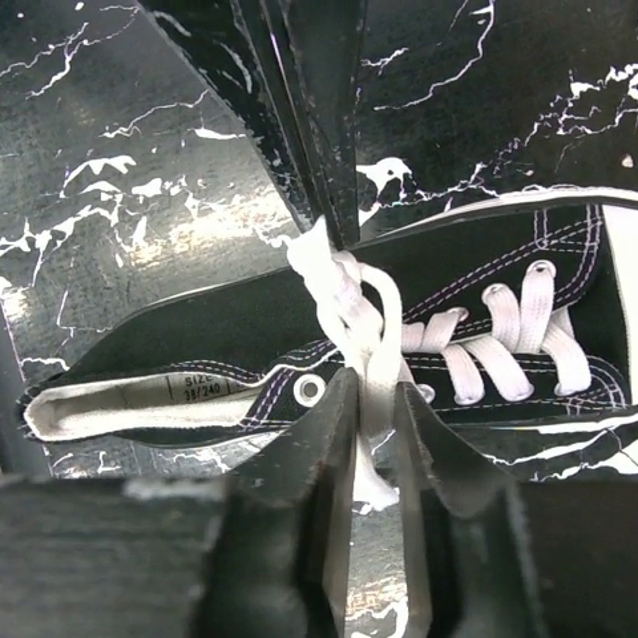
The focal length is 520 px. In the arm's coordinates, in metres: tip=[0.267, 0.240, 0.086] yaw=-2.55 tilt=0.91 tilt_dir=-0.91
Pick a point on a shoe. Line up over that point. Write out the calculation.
Shoe: at (569, 309)
Going straight down, the gripper lands at: (375, 392)
Offset right in the picture ≈ 0.061 m
Offset up in the picture ≈ 0.025 m
Picture right, in the arm's axes = (cos(yaw), sin(yaw)) = (cos(-2.55), sin(-2.55)) = (-0.830, -0.558)
Picture up, in the arm's axes = (-sin(yaw), cos(yaw)) = (0.558, -0.830)
Move = offset right × picture right + offset up × picture up = 0.061 × (-0.830, -0.558) + 0.025 × (0.558, -0.830) = (-0.037, -0.055) m
New position = tip + move = (0.267, 0.240) + (-0.037, -0.055) = (0.230, 0.185) m
Distance to move = √((-0.037)² + (-0.055)²) = 0.066 m
Lined up to begin with (within 0.02 m)? 0.066 ≥ 0.02, so no
